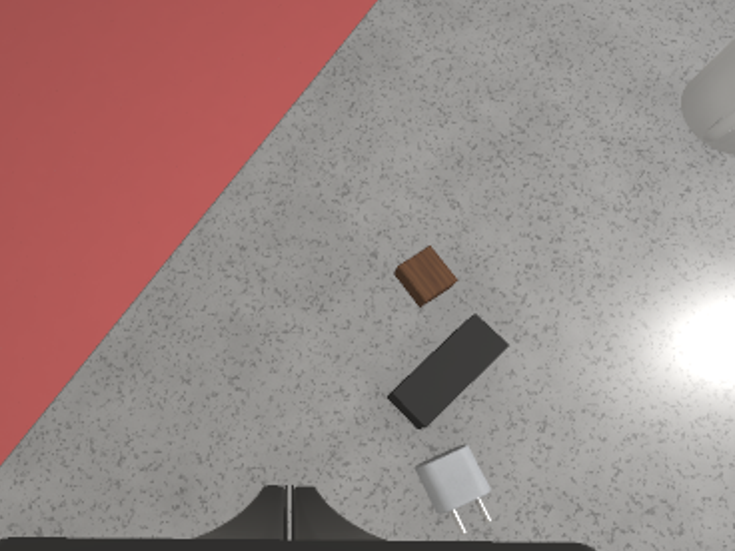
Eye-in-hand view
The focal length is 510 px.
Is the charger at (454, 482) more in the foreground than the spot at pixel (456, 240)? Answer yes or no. Yes
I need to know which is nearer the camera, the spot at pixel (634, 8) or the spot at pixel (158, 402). Should be the spot at pixel (158, 402).
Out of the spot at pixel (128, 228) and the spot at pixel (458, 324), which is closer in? The spot at pixel (458, 324), it seems.
